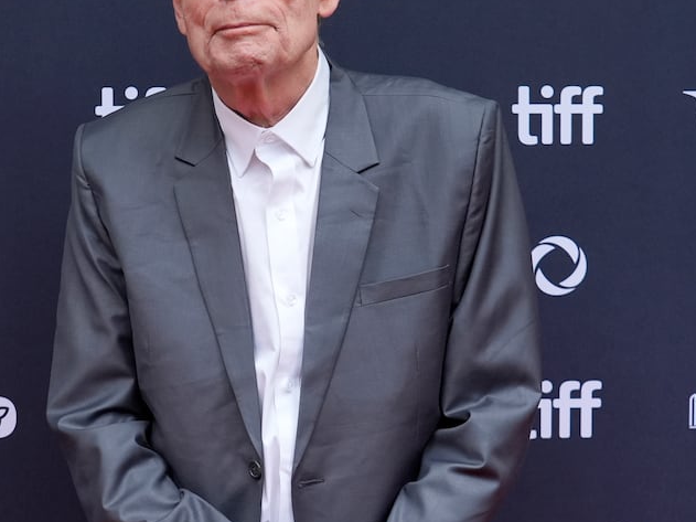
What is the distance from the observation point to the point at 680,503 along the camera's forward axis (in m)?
2.66

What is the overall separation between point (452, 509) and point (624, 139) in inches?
42.2

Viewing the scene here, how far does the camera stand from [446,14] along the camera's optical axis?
2510 millimetres

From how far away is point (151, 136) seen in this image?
1.87 metres

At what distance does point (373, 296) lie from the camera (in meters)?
1.80

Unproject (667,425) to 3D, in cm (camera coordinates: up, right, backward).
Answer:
(-34, 66, -264)

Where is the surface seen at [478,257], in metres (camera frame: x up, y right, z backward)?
(0.01, 0.19, -1.83)

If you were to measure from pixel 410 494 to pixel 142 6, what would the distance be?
117cm

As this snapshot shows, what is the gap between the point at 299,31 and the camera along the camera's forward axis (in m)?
1.78

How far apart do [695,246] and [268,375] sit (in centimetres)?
115

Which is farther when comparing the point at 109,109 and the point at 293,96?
the point at 109,109

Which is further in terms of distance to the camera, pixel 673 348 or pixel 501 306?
pixel 673 348

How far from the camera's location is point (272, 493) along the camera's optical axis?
1844mm

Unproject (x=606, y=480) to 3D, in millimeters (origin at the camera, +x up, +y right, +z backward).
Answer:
(-451, 531, -2646)

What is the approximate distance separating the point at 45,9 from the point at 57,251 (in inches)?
19.1

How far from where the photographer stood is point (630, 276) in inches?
102

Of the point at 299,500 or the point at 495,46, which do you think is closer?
the point at 299,500

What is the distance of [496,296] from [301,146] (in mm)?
359

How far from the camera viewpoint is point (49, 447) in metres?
2.54

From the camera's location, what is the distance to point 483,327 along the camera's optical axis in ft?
5.98

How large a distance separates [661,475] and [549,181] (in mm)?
652
